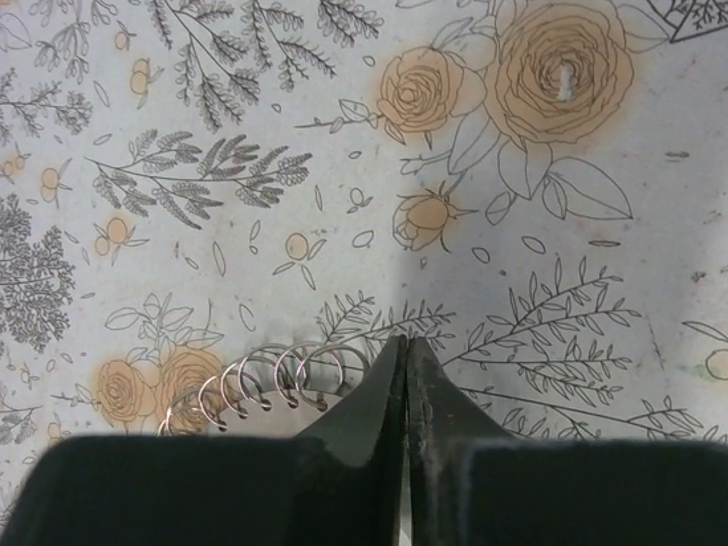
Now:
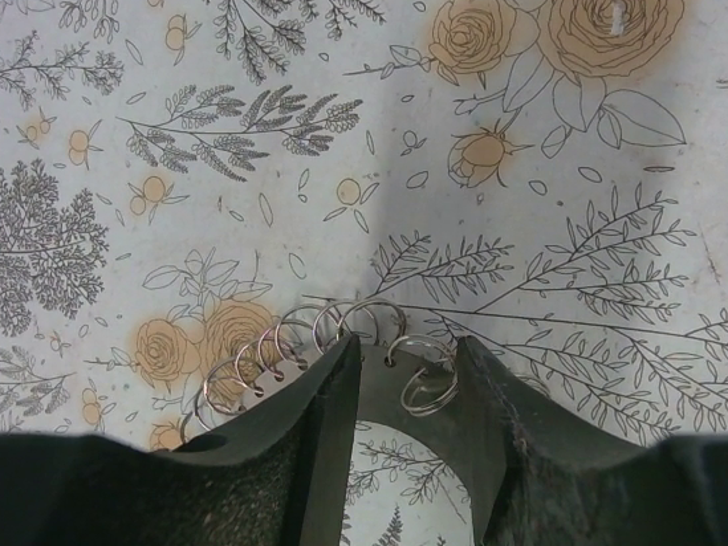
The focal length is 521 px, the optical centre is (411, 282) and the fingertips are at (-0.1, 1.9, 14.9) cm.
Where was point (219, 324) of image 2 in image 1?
[174, 369]
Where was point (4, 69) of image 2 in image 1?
out of view
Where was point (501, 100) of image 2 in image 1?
[447, 161]
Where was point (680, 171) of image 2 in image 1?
[626, 247]
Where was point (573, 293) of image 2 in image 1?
[514, 367]
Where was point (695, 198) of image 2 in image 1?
[641, 276]
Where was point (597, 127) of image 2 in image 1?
[542, 196]
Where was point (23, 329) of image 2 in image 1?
out of view
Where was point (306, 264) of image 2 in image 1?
[256, 316]
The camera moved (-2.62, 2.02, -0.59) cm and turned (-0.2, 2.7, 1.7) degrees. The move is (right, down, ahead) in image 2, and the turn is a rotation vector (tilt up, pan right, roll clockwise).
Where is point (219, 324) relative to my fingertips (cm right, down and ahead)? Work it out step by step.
Same point in image 1: (174, 369)
Lens distortion: small
Without the rotation = (174, 369) rotated by (0.2, -2.7, -1.7) degrees = (147, 377)
Disparity in x = 147 - 219 = -72 px
Pixels from centre = 147 - 411 = -264 px
Depth = (focal length × move right - pixels from centre × move ahead) / disparity = (521 × (-2.62) - (-264) × (-0.59)) / (-72) = (-1365.02 - 155.76) / (-72) = -1520.78 / (-72) = 21.1 cm
Right of the camera = (x - centre x) × depth / focal length = (219 - 411) × 21.1 / 521 = -7.8 cm
Down from the camera = (y - centre y) × depth / focal length = (324 - 282) × 21.1 / 521 = 1.7 cm
Offset = (right, down, depth) - fingertips = (-7.8, 1.7, 21.1) - (-0.1, 1.9, 14.9) = (-7.7, -0.2, 6.2) cm
If I closed now, would that point be between the fingertips? no
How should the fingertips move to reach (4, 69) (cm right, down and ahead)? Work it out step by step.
Same point in image 1: out of view, so can't triangulate
Depth by eye ≈ 23.8 cm
Right of the camera ≈ -18.9 cm
Down from the camera ≈ -9.9 cm
Offset = (right, down, depth) - fingertips = (-18.9, -9.9, 23.8) - (-0.1, 1.9, 14.9) = (-18.8, -11.8, 8.9) cm
If I closed now, would that point be between the fingertips? no
